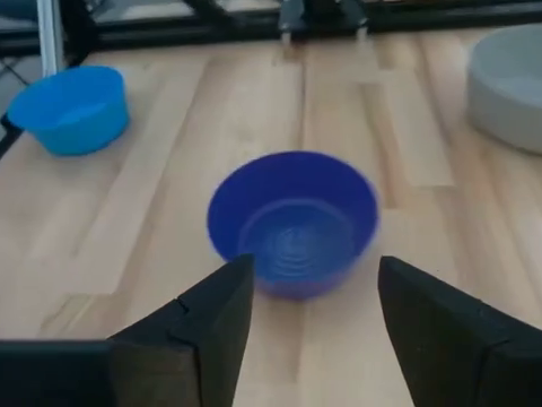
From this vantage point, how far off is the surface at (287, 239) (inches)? Looks like 11.6 in.
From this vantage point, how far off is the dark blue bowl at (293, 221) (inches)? Looks like 12.0 in.
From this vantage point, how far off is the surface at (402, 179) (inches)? Looks like 12.8 in.
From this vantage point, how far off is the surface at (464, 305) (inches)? Looks like 2.8 in.
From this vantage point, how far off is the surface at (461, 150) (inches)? Looks like 13.4 in.
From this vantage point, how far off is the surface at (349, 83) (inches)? Looks like 17.4 in.
